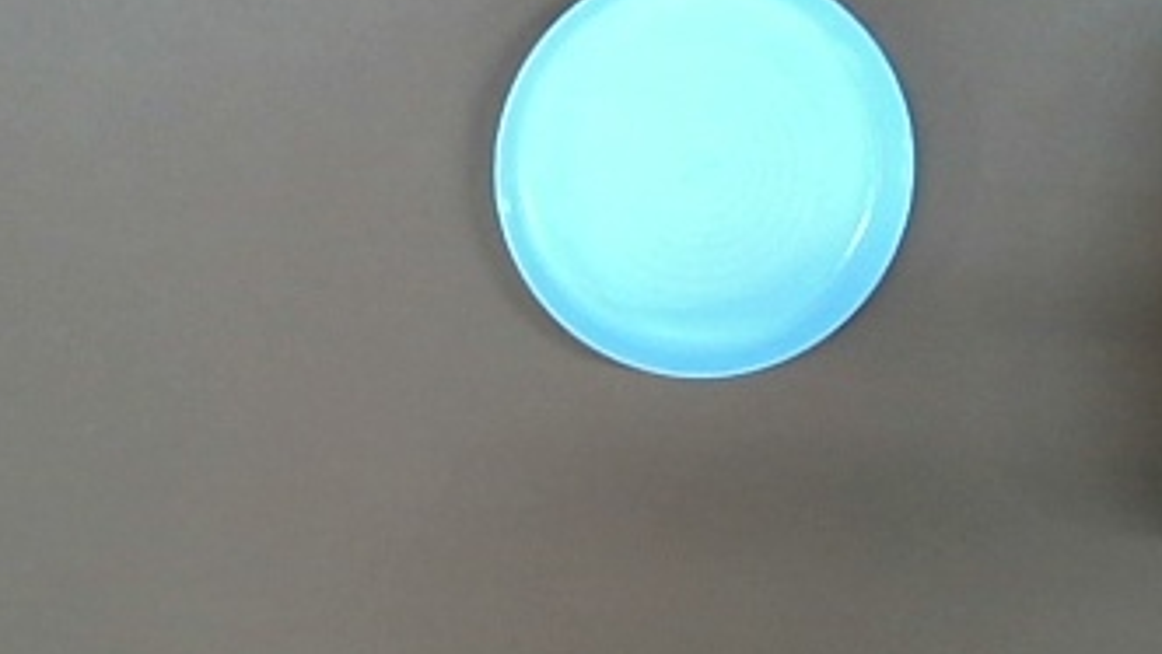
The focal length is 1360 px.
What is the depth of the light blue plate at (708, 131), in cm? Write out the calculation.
Actual span ≈ 18.5 cm
Edge pixels: (555, 317), (852, 20)
Span in the image = √((852 − 555)² + (317 − 20)²) = 420 px
Depth = focal length × actual span ÷ span in the image = 1360 × 18.5 ÷ 420 = 59.9 cm
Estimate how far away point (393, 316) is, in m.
0.63
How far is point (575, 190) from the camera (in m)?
0.61
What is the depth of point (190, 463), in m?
0.64
